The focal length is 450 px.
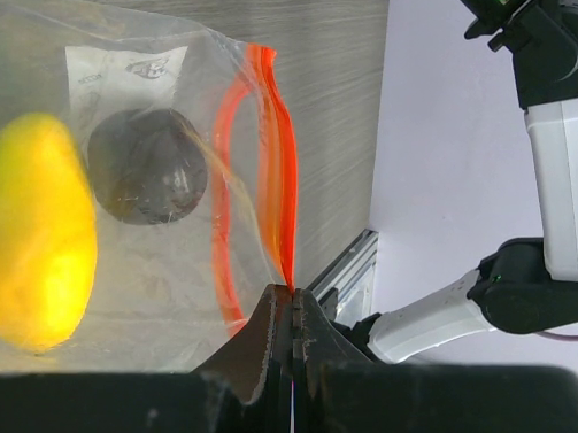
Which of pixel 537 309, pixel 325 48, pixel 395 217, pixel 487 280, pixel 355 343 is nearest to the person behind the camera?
pixel 537 309

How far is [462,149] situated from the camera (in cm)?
79.0

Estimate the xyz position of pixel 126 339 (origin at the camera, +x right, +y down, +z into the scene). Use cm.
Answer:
(-13.1, 9.9, 36.3)

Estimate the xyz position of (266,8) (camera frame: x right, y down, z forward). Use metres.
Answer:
(-0.023, -0.207, 0.456)

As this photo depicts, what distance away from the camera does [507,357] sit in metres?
0.90

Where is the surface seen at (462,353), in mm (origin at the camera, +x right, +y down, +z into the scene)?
(371, 293, 942)

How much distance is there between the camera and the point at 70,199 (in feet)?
0.84

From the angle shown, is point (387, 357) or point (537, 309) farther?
point (387, 357)

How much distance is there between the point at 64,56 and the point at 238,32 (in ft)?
0.59

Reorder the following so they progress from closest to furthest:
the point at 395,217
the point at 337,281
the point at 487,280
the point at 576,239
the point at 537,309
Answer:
1. the point at 576,239
2. the point at 537,309
3. the point at 487,280
4. the point at 337,281
5. the point at 395,217

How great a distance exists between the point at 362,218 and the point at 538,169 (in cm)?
49.0

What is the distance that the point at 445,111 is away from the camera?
0.78m

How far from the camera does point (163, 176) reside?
0.37 meters

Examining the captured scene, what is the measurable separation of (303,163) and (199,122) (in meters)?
0.23

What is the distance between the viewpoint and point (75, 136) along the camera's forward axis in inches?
12.03

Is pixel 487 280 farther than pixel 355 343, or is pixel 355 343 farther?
pixel 355 343

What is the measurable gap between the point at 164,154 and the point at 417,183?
0.59m

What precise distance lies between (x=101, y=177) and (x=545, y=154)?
1.152 feet

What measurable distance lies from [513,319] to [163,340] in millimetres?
343

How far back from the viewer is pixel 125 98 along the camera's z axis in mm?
335

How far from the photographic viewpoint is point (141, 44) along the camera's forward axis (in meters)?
0.34

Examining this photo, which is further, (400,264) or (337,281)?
(400,264)

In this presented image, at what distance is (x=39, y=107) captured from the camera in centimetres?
28.1
